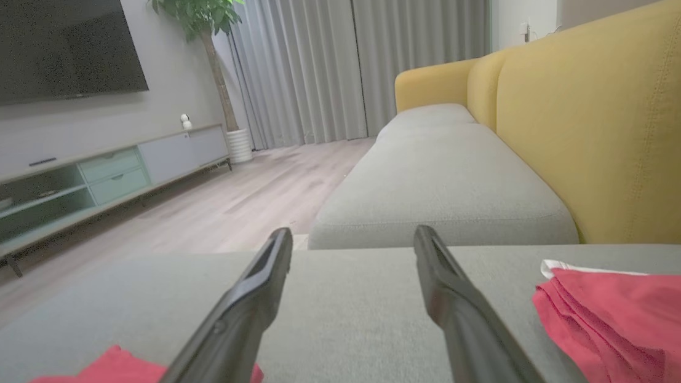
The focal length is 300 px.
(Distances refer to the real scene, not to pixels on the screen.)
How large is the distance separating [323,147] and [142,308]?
3.411m

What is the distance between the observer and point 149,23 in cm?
284.9

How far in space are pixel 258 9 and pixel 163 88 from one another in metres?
1.591

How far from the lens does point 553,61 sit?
2.458 feet

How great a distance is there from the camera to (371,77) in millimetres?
3682

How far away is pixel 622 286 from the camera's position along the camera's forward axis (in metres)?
0.225

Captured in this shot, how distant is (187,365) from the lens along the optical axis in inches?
2.35

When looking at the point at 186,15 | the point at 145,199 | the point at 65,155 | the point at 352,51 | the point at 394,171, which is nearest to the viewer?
the point at 394,171

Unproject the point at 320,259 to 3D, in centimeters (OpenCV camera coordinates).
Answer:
(-3.1, 10.3, 45.8)

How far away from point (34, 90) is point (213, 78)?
193.1 cm

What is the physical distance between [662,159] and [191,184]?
3189 millimetres

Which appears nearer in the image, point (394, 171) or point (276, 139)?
point (394, 171)

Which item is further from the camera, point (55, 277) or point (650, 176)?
point (55, 277)

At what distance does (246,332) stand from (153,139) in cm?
275.3

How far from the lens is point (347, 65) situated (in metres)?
3.711

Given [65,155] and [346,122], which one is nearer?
[65,155]

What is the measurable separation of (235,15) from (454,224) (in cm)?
356.6

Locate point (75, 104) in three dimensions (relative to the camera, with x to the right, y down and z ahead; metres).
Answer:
(-1.897, -0.623, 2.201)

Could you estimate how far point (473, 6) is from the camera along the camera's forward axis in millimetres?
3178

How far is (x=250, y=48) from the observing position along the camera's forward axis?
3.941 meters

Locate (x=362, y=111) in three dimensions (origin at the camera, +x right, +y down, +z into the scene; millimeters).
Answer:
(269, -992, 3841)

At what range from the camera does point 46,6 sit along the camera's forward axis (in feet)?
6.432

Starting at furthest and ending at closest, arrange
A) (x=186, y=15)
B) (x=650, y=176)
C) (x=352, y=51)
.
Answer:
1. (x=352, y=51)
2. (x=186, y=15)
3. (x=650, y=176)
